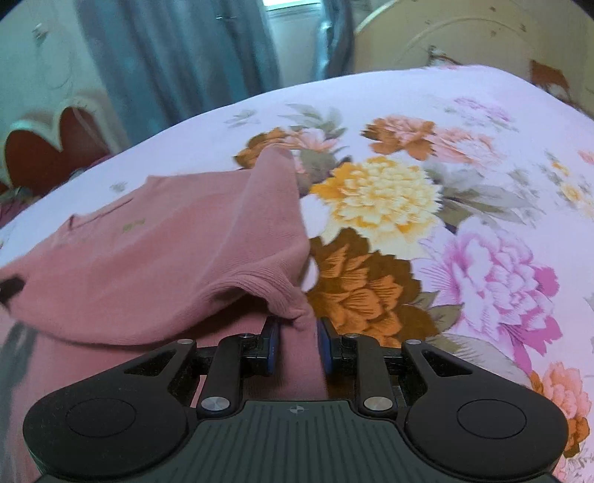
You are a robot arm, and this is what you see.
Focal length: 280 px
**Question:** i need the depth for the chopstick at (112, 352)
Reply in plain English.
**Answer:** I can't answer that: there isn't a chopstick in the photo.

